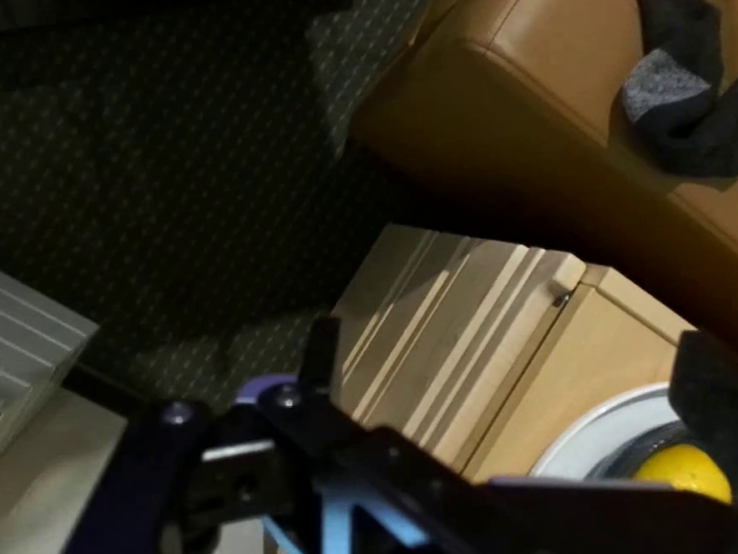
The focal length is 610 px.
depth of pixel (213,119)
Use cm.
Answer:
108.6 cm
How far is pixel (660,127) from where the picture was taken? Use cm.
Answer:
43.1 cm
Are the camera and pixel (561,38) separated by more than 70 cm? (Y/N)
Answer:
N
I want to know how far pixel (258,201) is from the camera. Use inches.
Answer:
43.8 in
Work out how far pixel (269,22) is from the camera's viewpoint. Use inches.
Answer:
42.6 in
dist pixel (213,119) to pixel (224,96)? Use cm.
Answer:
4.5 cm
